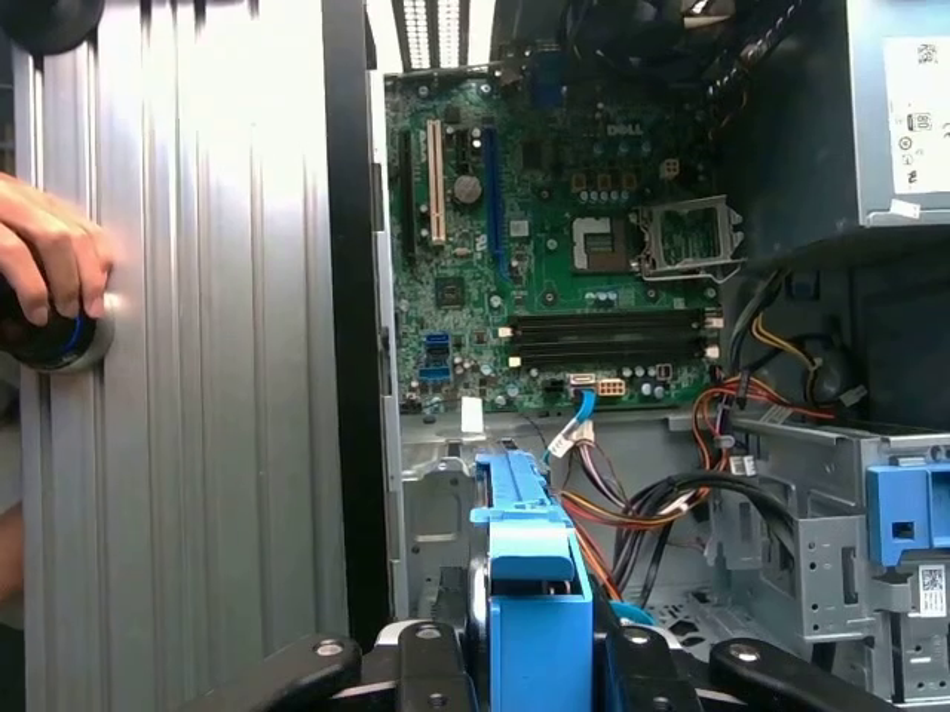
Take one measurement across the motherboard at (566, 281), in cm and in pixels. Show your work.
True span ≈ 23.2 cm
Edge pixels: (560, 83), (571, 403)
Apparent span = √((571 − 560)² + (403 − 83)²) = 320 px
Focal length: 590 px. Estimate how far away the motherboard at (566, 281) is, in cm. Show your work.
Depth = focal length × true span / apparent span = 590 × 23.2 / 320 = 42.8 cm
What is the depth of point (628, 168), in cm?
42.9
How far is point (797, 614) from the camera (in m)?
0.289
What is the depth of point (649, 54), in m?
0.352
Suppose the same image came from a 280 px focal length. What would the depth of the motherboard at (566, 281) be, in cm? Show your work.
Depth = focal length × true span / apparent span = 280 × 23.2 / 320 = 20.3 cm
